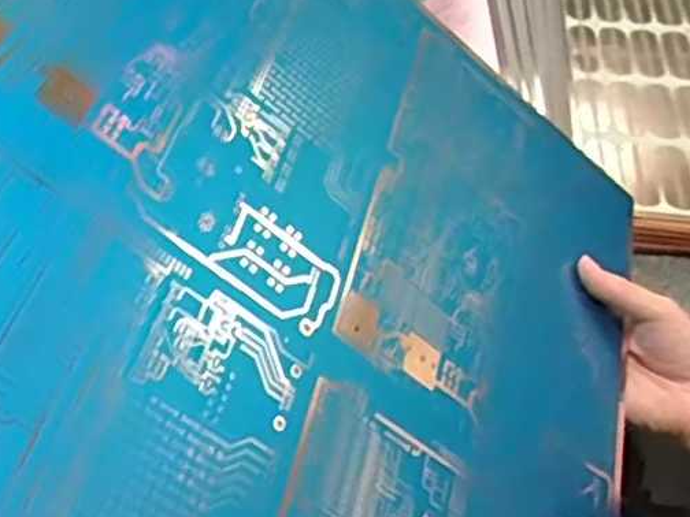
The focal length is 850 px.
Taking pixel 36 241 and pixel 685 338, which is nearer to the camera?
pixel 36 241

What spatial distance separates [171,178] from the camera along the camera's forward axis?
34.5cm

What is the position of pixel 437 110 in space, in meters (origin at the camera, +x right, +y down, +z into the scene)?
(0.051, -0.084, 0.482)

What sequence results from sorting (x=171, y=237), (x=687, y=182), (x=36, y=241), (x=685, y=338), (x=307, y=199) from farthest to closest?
(x=687, y=182), (x=685, y=338), (x=307, y=199), (x=171, y=237), (x=36, y=241)

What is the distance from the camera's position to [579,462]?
457mm

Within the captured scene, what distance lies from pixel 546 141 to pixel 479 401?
21.0cm

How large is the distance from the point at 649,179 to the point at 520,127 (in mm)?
269

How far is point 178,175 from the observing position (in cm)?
34.9

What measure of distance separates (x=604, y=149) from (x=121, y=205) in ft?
1.72

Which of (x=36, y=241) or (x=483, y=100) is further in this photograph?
(x=483, y=100)

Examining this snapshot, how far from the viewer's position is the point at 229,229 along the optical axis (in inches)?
13.94

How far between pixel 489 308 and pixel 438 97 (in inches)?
4.92

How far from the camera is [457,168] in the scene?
0.47 metres

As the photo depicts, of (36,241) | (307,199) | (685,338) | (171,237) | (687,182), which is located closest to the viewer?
(36,241)

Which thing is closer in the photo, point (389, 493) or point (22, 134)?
point (22, 134)

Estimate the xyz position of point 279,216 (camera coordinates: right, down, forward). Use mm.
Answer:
(-30, -19, 375)

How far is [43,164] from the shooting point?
30.4cm

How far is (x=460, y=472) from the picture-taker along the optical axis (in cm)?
39.4

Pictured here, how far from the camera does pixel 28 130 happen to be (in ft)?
1.00

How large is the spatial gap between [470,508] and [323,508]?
0.276 feet

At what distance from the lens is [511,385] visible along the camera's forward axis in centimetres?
44.2

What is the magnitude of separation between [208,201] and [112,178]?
0.04 m

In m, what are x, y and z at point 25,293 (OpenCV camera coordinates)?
(-0.111, 0.012, 0.285)
